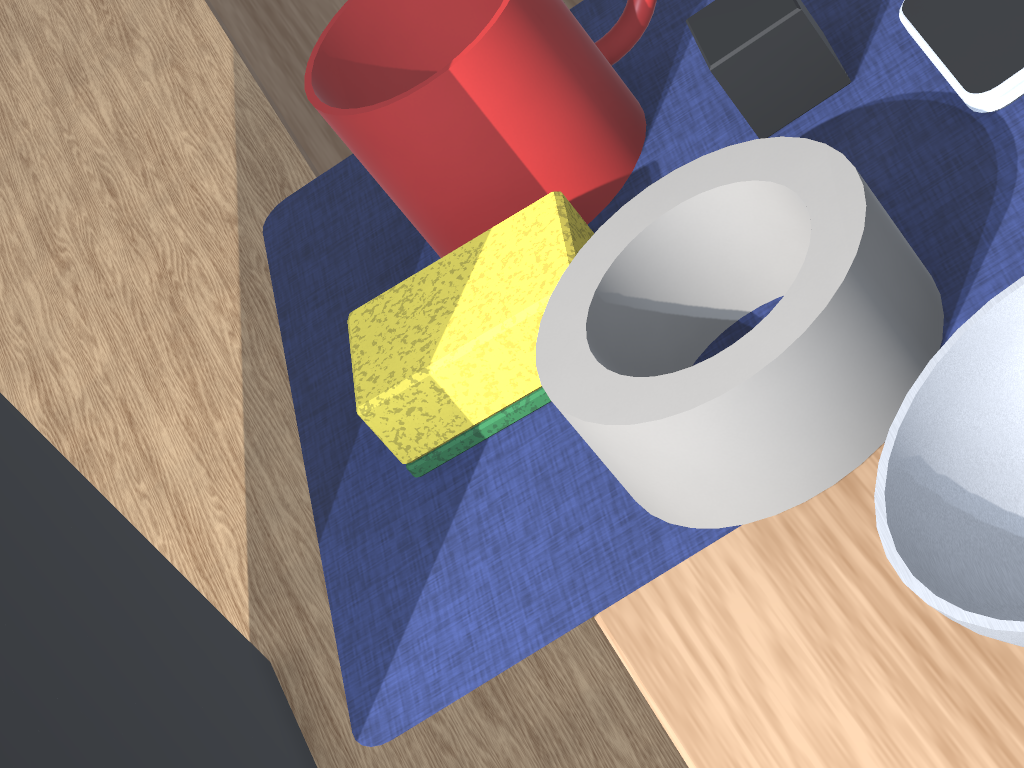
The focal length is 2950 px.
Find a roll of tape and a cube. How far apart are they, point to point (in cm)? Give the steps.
Roll of tape: pixel (778, 377), depth ~ 81.8 cm
Cube: pixel (768, 59), depth ~ 95.9 cm
Gap across the image ~ 10.4 cm
Depth gap = 95.9 - 81.8 = 14.1 cm
Total distance = sqrt(gap across the image**2 + depth gap**2) = sqrt(10.4**2 + 14.1**2) = 17.5 cm
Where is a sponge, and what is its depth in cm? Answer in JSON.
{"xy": [463, 338], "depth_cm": 93.3}
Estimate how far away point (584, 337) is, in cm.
87.3
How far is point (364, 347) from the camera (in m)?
0.962
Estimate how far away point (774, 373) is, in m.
0.817
